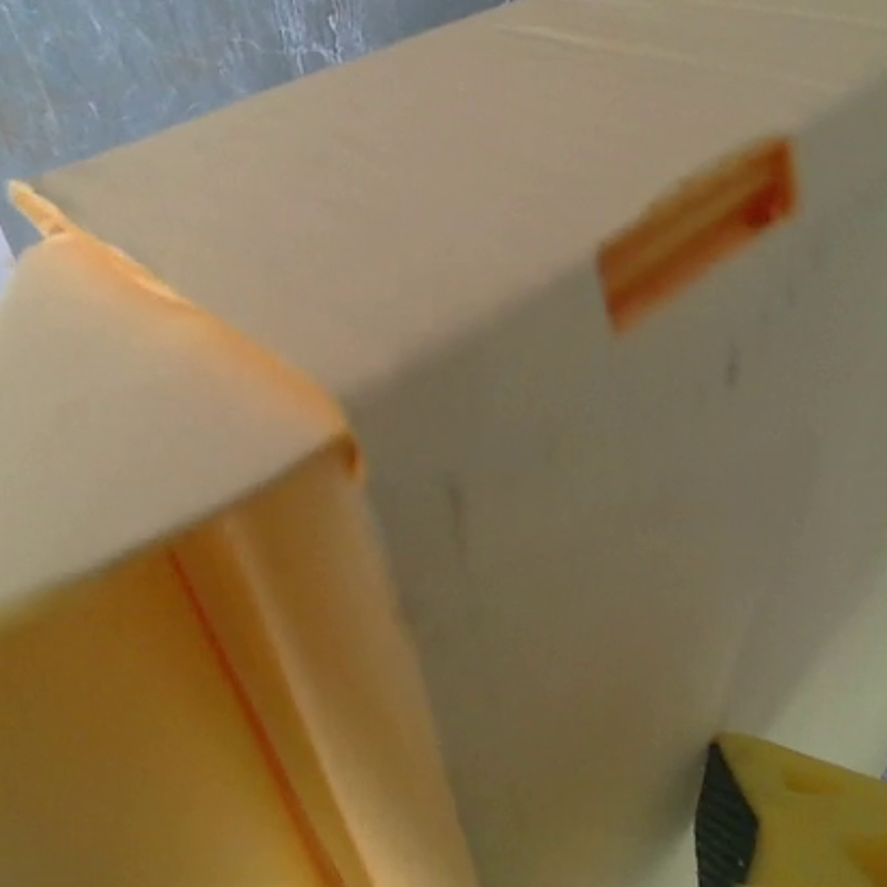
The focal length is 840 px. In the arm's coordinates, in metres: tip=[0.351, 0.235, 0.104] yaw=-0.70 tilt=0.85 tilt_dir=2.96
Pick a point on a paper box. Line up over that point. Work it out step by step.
Paper box: pixel (636, 263)
Where the gripper would land: (863, 392)
Gap right in the image ≈ 0.000 m
Gap up in the image ≈ 0.062 m
Image right, in the arm's axes = (cos(yaw), sin(yaw)) = (cos(-0.70), sin(-0.70)) = (0.765, -0.644)
Image up, in the arm's axes = (-sin(yaw), cos(yaw)) = (0.644, 0.765)
Move = gap right · image right + gap up · image up = 0.000 · (0.765, -0.644) + 0.062 · (0.644, 0.765) = (0.040, 0.047) m
New position = tip + move = (0.351, 0.235) + (0.040, 0.047) = (0.391, 0.282) m
Length of the move = √(0.040² + 0.047²) = 0.062 m
Lined up already (within 0.02 m)? 0.062 ≥ 0.02, so no
